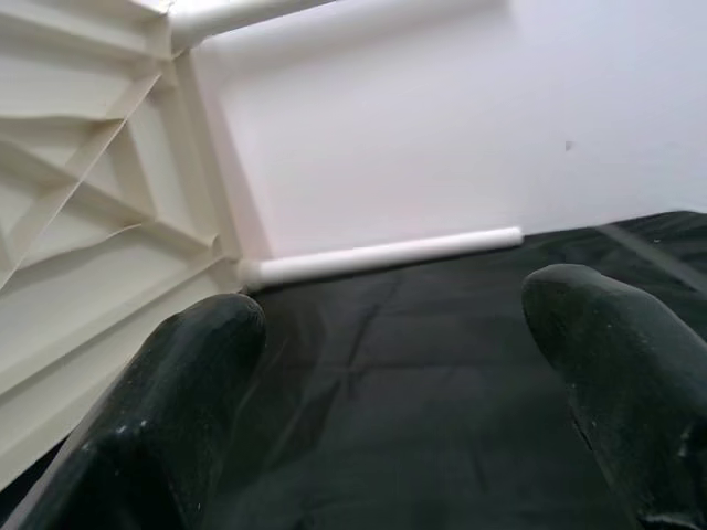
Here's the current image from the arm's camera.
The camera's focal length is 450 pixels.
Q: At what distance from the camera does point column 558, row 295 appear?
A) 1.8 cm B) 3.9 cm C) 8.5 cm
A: C) 8.5 cm
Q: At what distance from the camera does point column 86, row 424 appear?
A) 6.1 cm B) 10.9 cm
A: A) 6.1 cm
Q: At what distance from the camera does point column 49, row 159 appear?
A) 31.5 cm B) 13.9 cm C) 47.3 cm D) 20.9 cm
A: A) 31.5 cm
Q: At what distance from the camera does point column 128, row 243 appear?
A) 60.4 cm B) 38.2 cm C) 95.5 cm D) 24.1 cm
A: B) 38.2 cm
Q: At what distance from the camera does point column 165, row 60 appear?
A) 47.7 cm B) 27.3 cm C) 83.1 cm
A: A) 47.7 cm
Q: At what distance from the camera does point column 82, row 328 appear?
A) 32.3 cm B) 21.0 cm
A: A) 32.3 cm
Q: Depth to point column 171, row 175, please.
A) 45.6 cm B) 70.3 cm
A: A) 45.6 cm
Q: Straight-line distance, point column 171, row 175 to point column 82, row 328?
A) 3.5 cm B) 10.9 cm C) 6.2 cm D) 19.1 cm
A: D) 19.1 cm
